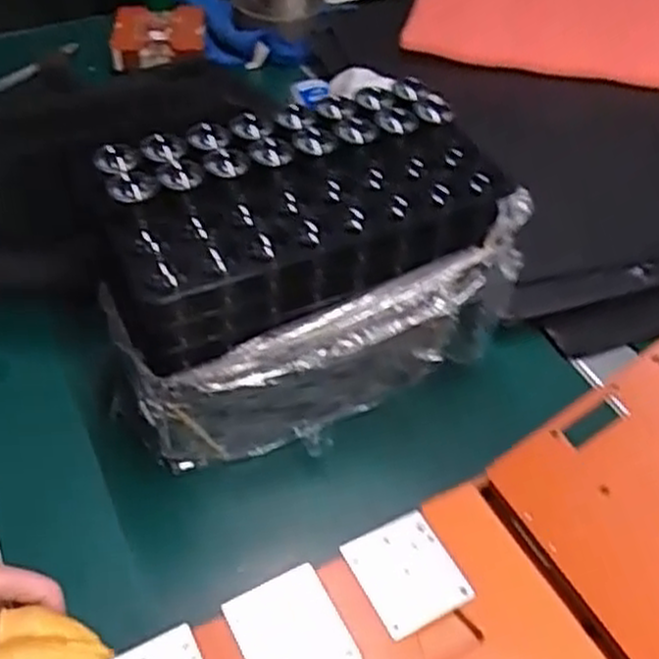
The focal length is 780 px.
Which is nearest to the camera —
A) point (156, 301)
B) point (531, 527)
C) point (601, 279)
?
point (156, 301)

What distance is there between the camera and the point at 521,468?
375mm

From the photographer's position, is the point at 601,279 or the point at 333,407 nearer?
the point at 333,407

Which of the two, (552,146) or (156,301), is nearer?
(156,301)

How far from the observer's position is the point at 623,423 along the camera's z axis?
0.369 meters

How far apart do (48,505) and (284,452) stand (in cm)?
13.7

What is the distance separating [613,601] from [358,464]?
158 millimetres

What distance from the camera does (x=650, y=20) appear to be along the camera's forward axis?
2.865 ft

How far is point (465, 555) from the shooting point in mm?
370

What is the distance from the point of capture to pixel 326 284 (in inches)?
14.65

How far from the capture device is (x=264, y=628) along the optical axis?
0.340 metres

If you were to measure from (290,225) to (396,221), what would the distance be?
5.0cm

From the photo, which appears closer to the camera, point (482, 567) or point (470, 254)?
point (482, 567)

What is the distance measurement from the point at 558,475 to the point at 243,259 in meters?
0.176

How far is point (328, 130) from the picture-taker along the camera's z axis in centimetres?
39.0

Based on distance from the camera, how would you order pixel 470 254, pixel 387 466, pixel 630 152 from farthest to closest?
1. pixel 630 152
2. pixel 387 466
3. pixel 470 254

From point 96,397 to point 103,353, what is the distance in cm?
2.6

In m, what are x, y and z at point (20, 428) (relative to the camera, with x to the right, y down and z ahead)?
(-0.179, 0.057, 0.450)

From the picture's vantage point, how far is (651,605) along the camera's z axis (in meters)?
0.335

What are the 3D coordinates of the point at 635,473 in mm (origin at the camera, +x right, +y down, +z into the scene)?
(138, 65, 359)

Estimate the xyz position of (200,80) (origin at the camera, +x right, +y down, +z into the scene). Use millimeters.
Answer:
(-106, -205, 641)

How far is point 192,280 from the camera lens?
334mm

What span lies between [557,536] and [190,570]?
20.2 cm
